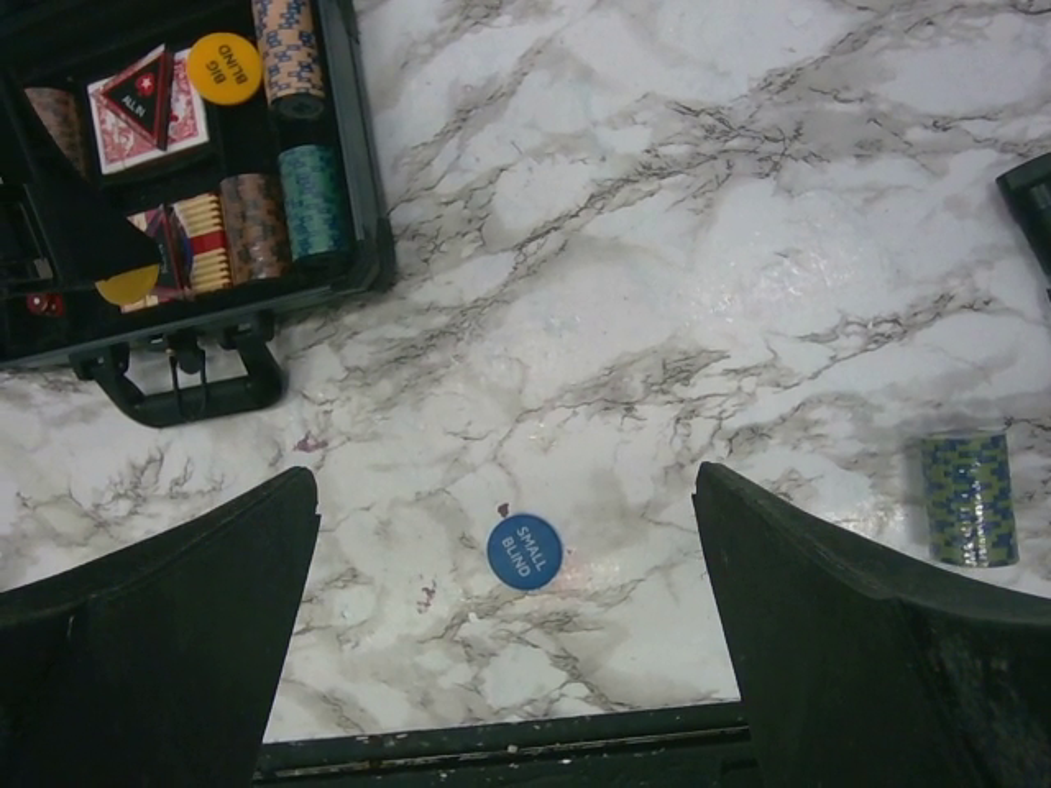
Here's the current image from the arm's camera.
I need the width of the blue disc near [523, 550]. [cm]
4.9 cm
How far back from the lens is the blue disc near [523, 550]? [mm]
414 mm
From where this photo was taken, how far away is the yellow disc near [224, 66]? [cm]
43.1 cm
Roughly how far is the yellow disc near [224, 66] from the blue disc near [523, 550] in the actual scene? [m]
0.382 m
